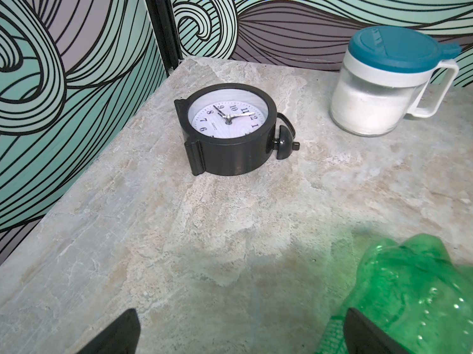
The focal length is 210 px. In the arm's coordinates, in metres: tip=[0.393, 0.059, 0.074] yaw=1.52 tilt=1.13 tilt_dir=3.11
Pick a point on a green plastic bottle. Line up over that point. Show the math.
Green plastic bottle: pixel (428, 295)
Going straight down, the gripper lands at: (243, 337)
Gap right in the picture ~ 0.096 m
Gap up in the picture ~ 0.011 m
Picture right, in the arm's axes = (cos(yaw), sin(yaw)) = (cos(1.52), sin(1.52)) = (0.051, 0.999)
Picture up, in the arm's axes = (-sin(yaw), cos(yaw)) = (-0.999, 0.051)
Move = gap right * picture right + gap up * picture up = 0.096 * (0.051, 0.999) + 0.011 * (-0.999, 0.051) = (-0.006, 0.096) m
New position = tip + move = (0.393, 0.059) + (-0.006, 0.096) = (0.387, 0.155) m
Length of the move = sqrt((-0.006)**2 + 0.096**2) = 0.096 m
Lined up before the move (within 0.02 m)? 0.096 >= 0.02, so no
